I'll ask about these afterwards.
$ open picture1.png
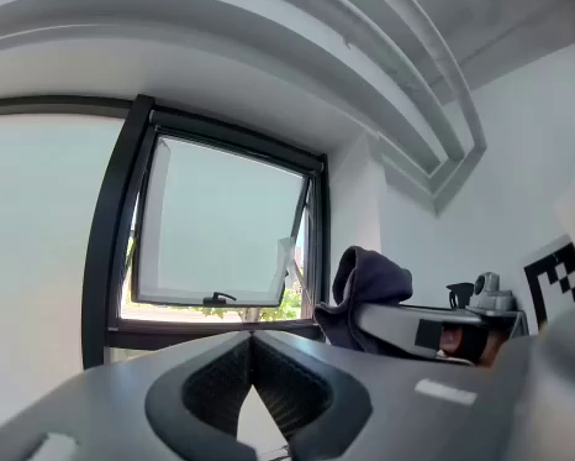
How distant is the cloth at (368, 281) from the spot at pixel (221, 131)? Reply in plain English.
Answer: I'd say 780 mm.
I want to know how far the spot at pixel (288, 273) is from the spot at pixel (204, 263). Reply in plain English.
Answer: 461 mm or so.
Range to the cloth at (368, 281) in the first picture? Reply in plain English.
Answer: About 165 mm from the camera.
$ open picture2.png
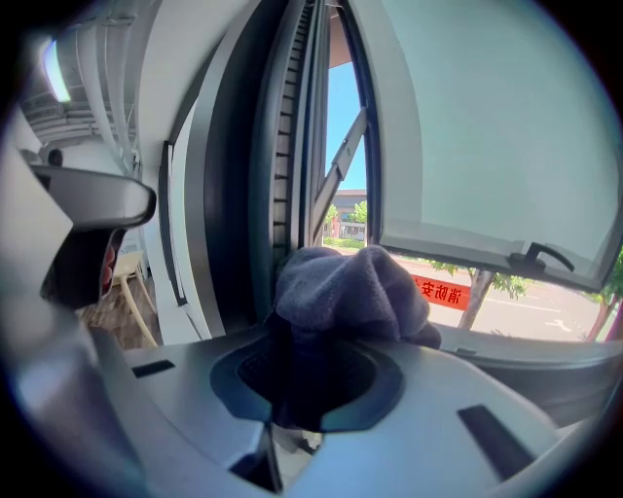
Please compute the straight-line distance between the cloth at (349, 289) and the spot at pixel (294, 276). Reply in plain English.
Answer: About 38 mm apart.
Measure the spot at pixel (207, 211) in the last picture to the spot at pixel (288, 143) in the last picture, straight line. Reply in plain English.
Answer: The distance is about 73 mm.
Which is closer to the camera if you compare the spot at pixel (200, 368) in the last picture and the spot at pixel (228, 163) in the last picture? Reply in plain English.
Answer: It's the spot at pixel (200, 368) in the last picture.
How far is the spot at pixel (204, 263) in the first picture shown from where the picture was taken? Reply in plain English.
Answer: That's 839 mm.
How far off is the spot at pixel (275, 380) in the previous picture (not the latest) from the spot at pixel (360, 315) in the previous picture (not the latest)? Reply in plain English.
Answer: I'd say 105 mm.
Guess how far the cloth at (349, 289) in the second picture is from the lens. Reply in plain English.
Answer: Close to 80 mm.
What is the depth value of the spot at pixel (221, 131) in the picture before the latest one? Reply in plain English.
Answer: Depth: 696 mm.
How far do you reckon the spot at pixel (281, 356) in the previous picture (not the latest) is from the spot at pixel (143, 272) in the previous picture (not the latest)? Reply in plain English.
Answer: Roughly 903 mm.
